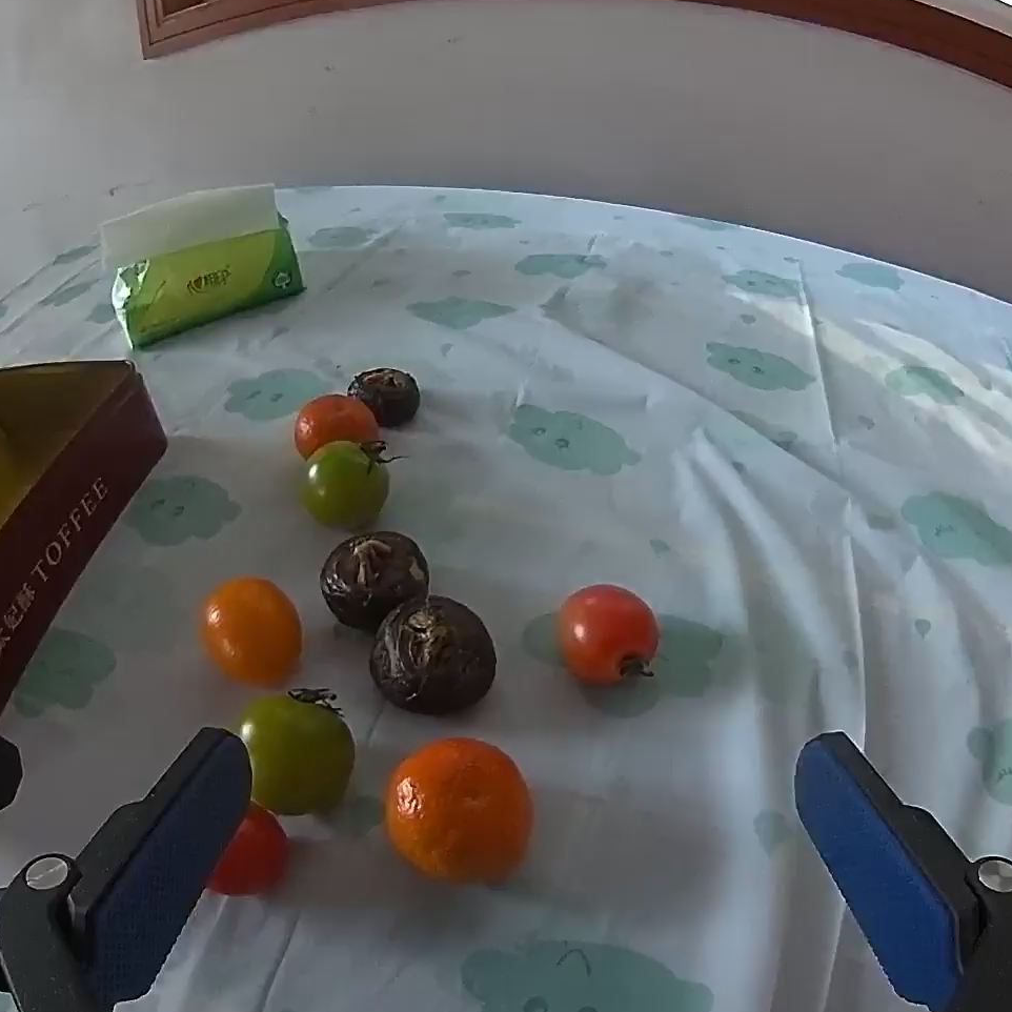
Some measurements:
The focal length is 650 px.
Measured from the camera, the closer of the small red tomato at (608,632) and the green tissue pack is the small red tomato.
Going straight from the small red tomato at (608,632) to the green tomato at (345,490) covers 117 millimetres.
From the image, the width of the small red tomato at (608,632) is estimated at 32 millimetres.
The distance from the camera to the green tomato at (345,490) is 246 millimetres.
